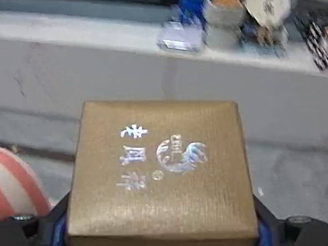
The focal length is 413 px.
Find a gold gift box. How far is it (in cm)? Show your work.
Location: (159, 188)
Edge pixels: (70, 195), (252, 195)
Apparent size = 252 - 70 = 182 px
Real size ≈ 5.0 cm
Depth = focal length * real size / apparent size = 413 * 5.0 / 182 = 11.3 cm
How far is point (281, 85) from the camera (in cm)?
133.5
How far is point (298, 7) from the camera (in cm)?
153.5
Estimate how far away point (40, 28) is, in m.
1.474
